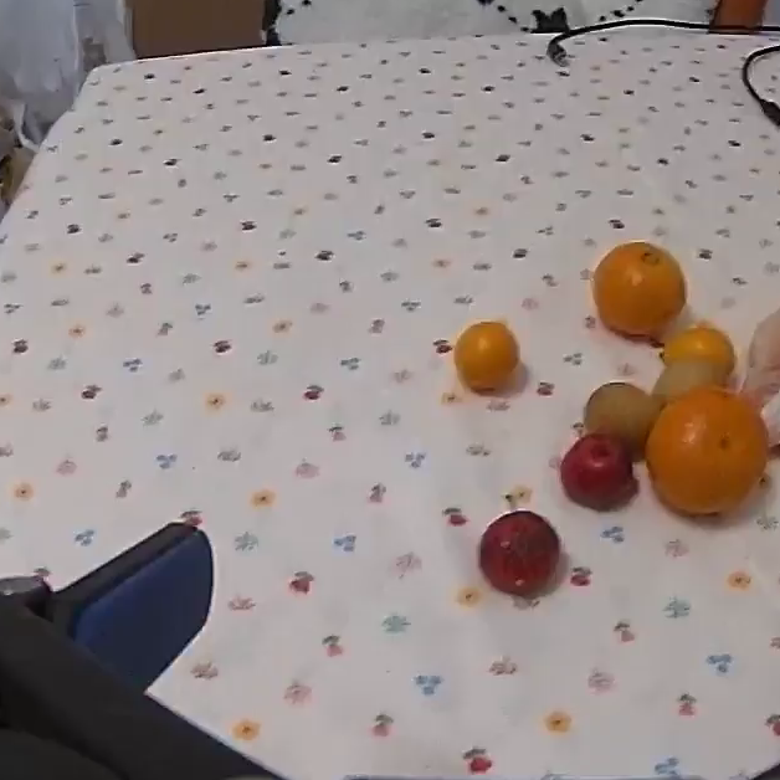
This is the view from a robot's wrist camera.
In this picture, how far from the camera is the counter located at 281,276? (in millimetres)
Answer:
397
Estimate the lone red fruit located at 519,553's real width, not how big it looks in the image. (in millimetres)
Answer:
26
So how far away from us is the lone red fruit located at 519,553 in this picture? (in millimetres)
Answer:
276
